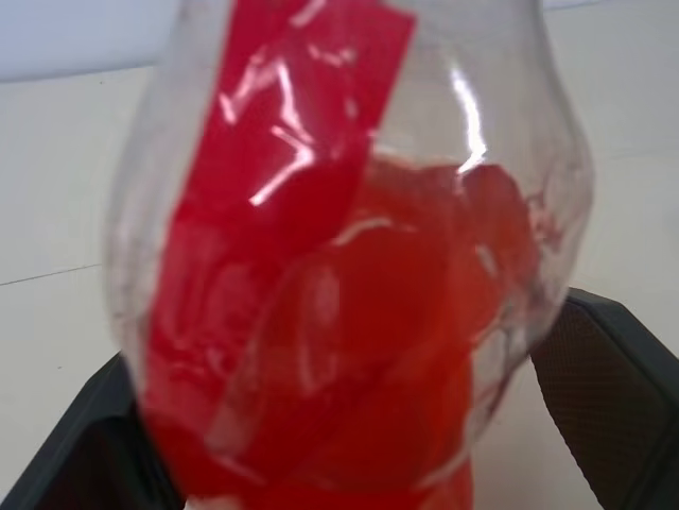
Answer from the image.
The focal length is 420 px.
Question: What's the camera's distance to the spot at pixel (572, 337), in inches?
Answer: 3.0

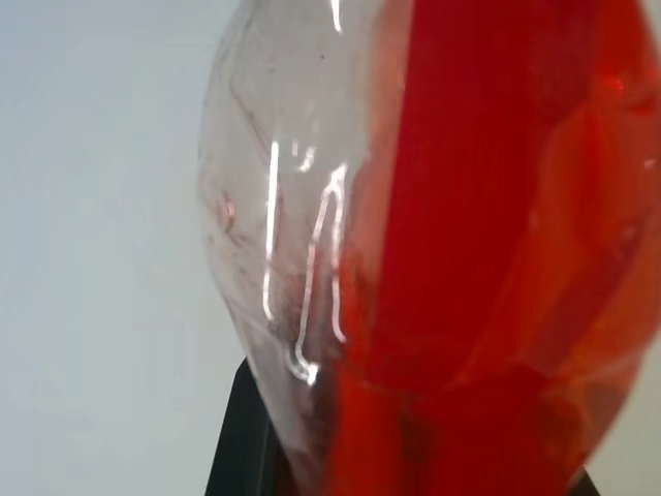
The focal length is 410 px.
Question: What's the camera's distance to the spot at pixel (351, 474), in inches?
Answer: 2.3

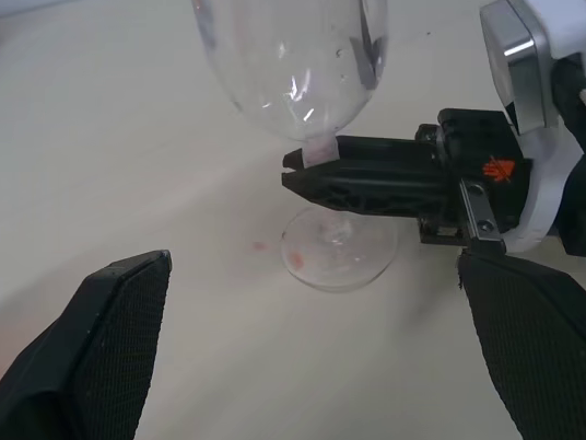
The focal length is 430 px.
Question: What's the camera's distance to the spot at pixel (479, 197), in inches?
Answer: 6.8

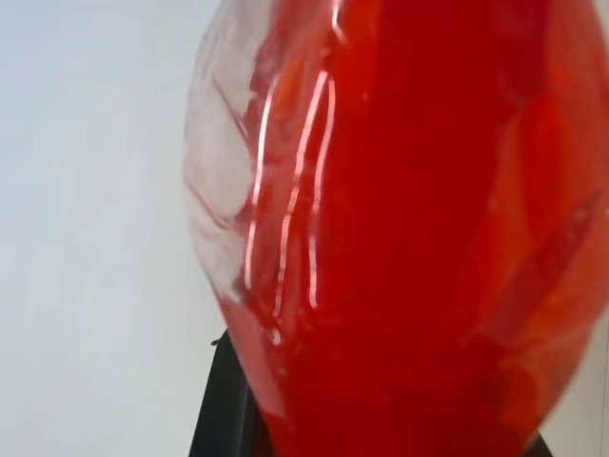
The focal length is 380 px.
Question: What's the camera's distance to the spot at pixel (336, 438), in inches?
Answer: 2.2

